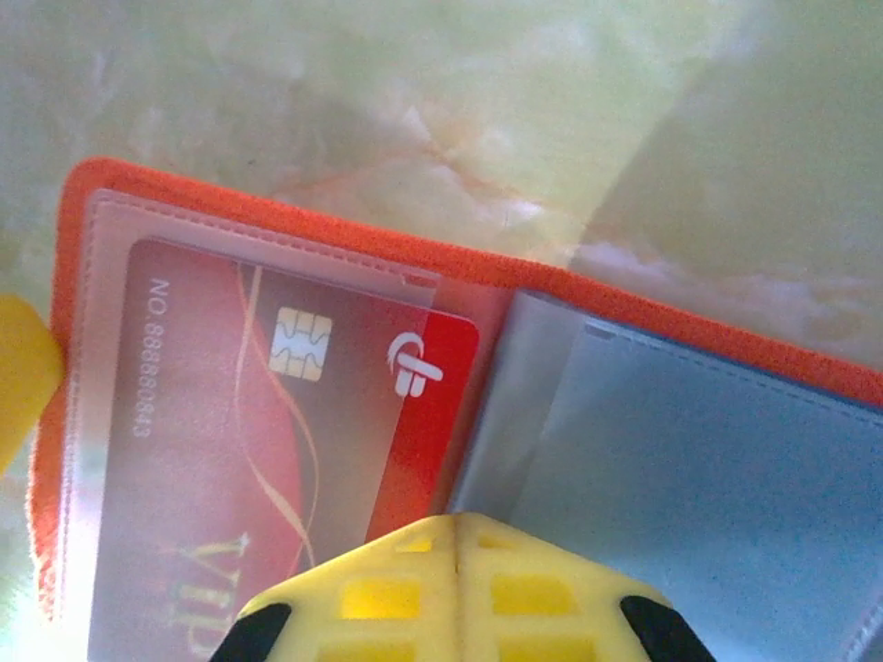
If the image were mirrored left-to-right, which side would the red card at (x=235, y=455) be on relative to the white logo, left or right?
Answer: Right
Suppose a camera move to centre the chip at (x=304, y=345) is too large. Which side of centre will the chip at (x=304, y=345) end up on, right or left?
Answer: Right
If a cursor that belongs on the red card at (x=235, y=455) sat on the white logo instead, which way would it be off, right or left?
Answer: Right
